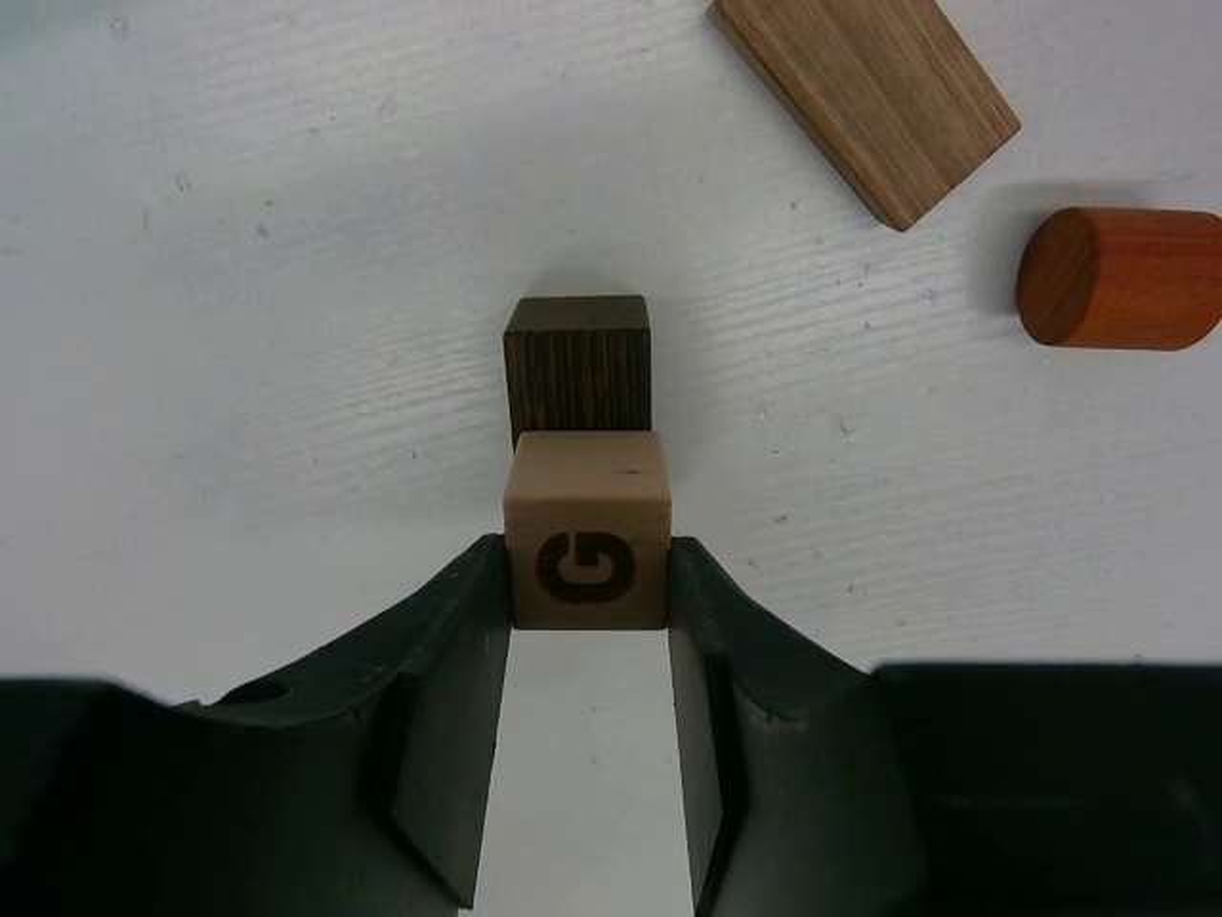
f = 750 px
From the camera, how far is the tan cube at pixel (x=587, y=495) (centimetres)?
Approximately 12.8 cm.
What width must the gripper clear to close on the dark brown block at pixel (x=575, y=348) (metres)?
Approximately 0.029 m.
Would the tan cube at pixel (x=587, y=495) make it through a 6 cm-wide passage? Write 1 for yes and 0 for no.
1
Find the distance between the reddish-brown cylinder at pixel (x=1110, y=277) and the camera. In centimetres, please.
Approximately 14.5 cm.
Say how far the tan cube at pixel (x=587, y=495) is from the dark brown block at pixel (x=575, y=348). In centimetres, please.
Approximately 3.6 cm.
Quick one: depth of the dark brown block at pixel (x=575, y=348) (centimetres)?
Approximately 14.9 cm.
